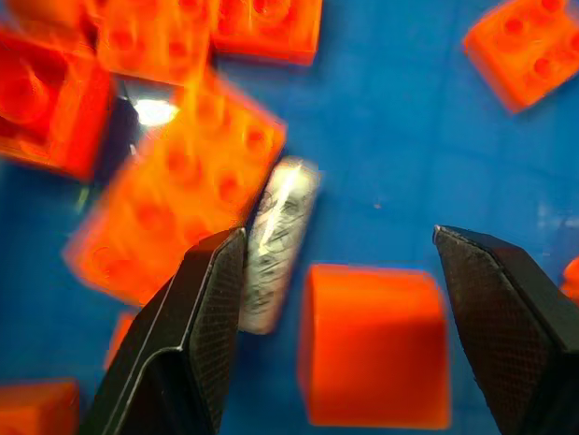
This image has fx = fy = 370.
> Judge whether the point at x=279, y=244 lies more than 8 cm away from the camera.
yes
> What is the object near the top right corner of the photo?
It is a toy building brick with round studs.
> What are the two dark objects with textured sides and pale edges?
Gripper fingers
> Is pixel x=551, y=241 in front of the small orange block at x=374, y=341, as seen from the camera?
no
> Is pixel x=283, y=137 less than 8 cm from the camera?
no
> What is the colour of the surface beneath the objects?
The surface is blue.
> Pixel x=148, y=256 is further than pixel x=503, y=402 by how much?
by 2.3 cm
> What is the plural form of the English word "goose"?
Geese
